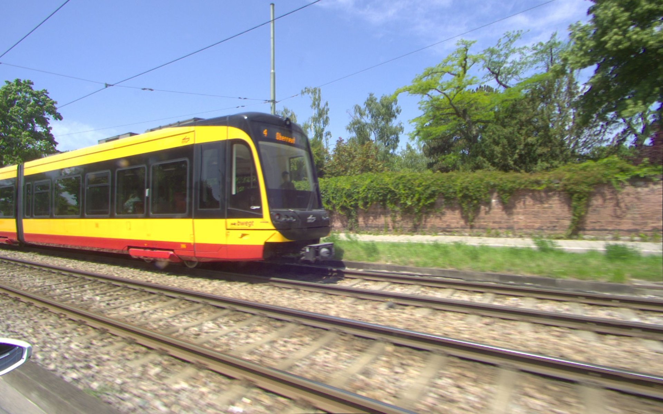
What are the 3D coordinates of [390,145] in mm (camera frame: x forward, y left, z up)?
(34287, -5922, 6643)

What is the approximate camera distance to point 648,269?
20.8ft

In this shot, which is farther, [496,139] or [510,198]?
[496,139]

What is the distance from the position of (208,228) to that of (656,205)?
540 inches

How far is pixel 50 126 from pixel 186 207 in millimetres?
52901

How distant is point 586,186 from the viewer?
11.7m

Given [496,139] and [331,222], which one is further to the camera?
[496,139]

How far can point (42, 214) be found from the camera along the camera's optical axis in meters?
12.1

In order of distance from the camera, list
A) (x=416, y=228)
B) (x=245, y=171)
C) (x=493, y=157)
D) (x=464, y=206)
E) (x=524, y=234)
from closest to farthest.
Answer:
(x=245, y=171) → (x=524, y=234) → (x=464, y=206) → (x=416, y=228) → (x=493, y=157)

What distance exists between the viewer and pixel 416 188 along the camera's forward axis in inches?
571

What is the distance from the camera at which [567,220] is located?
40.0ft

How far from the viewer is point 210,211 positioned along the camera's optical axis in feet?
23.3

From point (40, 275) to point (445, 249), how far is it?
1015 cm

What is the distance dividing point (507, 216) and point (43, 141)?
49.2 metres

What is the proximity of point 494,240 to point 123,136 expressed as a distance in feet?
41.9

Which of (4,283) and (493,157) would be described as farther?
(493,157)

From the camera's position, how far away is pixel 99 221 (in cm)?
972

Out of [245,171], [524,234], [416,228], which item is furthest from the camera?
[416,228]

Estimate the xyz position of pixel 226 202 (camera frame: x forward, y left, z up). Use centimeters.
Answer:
(695, 217, 22)

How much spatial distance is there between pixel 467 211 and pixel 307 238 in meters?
9.34

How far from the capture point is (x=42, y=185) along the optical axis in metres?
12.1

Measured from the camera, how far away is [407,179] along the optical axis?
14.7 m

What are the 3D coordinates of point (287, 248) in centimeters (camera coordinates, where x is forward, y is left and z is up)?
(757, 99, -75)
